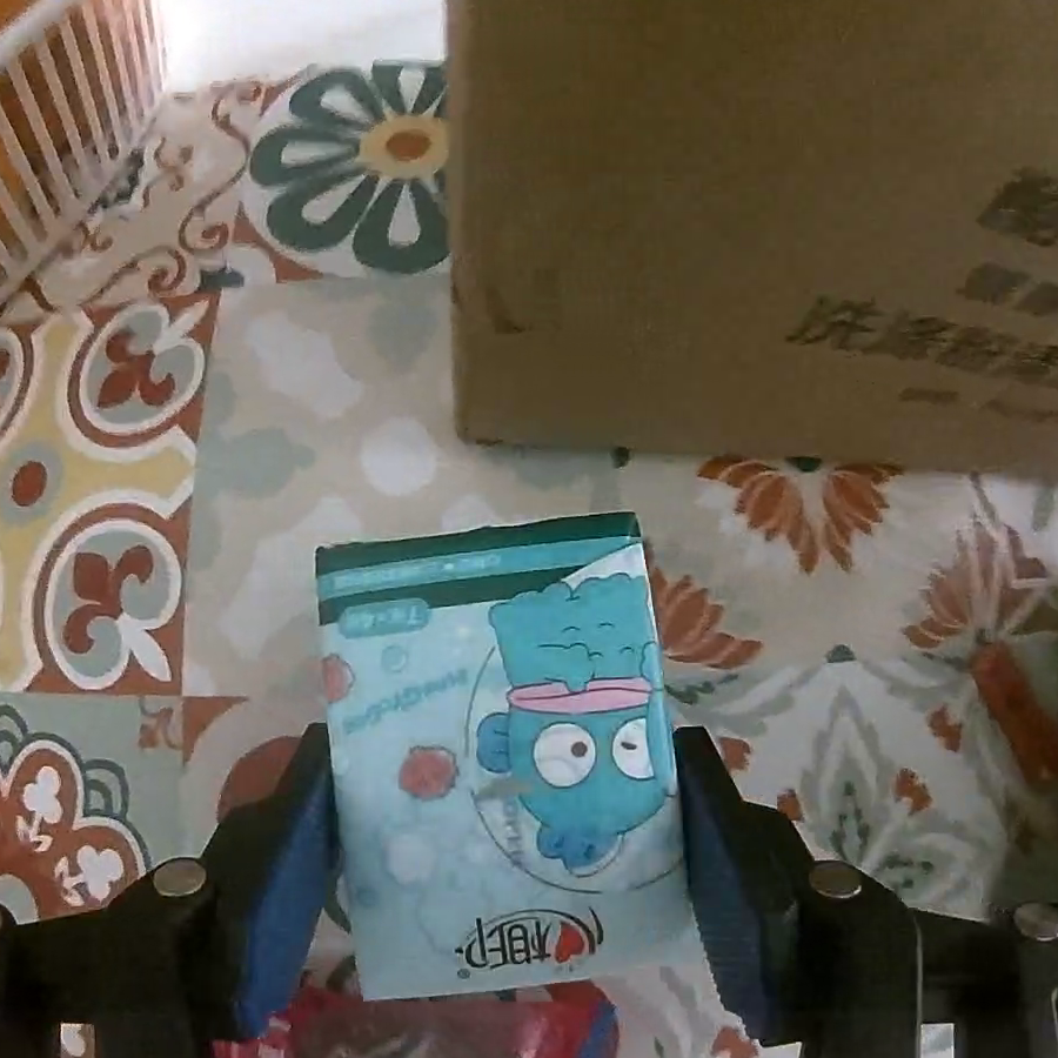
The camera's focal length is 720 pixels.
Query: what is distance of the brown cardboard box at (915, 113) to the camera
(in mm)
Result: Approx. 58 mm.
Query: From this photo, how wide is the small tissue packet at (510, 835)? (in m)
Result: Approx. 0.049 m.
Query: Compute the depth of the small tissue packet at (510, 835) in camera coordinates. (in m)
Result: Approx. 0.096 m.
